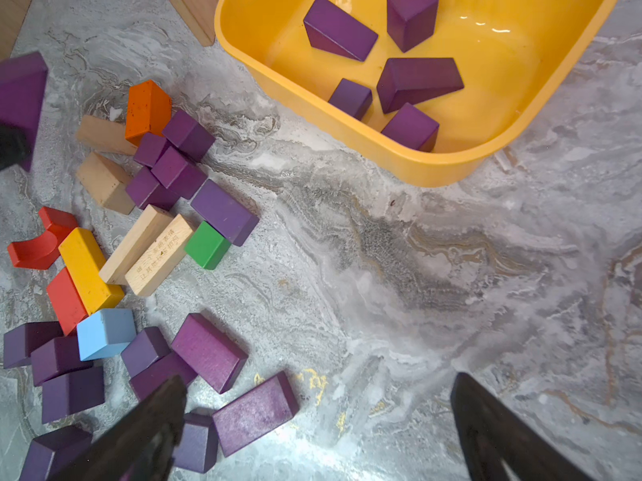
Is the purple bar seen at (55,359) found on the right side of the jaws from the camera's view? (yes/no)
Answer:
no
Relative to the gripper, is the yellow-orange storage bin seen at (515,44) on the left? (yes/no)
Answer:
no
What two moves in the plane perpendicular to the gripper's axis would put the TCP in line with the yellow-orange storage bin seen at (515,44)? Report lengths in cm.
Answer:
right 15.4 centimetres, up 11.8 centimetres
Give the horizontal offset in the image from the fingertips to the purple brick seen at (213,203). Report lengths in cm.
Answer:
left 9.1 centimetres
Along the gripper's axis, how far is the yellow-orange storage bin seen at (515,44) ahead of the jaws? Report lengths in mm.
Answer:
187 millimetres
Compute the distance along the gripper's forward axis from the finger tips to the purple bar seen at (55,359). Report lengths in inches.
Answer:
3.9 inches
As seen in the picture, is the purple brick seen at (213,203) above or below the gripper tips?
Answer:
above
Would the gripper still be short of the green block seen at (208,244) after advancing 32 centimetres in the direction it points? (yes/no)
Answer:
no
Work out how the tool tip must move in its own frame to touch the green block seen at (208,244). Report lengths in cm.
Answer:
left 9.3 centimetres, down 2.3 centimetres, forward 14.3 centimetres
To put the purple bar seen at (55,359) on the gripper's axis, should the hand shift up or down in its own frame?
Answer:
down
